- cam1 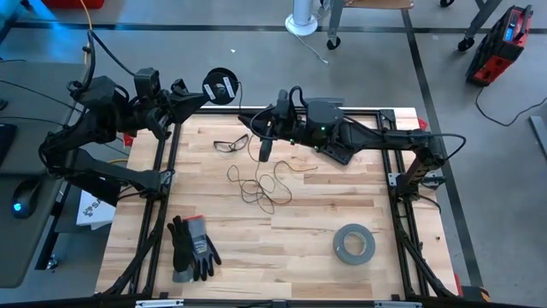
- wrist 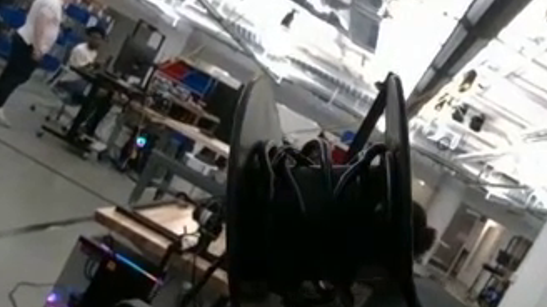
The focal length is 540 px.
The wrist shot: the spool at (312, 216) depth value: 0.4 feet.
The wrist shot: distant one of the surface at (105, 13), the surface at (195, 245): The surface at (105, 13).
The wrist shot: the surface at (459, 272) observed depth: 16.7 feet.
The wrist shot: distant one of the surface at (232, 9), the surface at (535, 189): The surface at (232, 9).
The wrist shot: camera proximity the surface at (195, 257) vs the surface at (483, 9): The surface at (195, 257).
